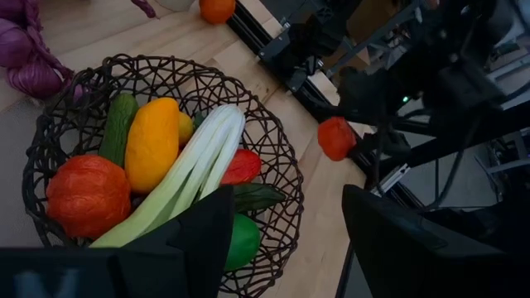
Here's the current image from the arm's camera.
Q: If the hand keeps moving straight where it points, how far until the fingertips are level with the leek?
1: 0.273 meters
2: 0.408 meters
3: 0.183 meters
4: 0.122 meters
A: 3
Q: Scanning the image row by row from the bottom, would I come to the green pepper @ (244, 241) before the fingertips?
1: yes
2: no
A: 1
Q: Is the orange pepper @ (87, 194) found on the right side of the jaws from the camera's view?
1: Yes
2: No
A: 2
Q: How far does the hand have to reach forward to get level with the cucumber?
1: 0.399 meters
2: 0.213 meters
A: 2
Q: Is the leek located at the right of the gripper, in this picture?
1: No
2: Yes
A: 1
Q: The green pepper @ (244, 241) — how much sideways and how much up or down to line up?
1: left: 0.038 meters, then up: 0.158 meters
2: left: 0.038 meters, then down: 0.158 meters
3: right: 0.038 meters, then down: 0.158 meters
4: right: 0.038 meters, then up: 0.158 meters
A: 2
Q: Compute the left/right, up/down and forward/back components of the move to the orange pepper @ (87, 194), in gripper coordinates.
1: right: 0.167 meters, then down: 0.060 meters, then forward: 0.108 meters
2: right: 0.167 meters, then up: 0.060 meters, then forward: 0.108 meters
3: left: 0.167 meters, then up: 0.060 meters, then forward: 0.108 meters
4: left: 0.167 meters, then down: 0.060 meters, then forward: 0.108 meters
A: 4
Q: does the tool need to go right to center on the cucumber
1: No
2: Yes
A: 1
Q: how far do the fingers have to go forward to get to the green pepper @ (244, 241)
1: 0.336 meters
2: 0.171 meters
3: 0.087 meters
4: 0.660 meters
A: 2
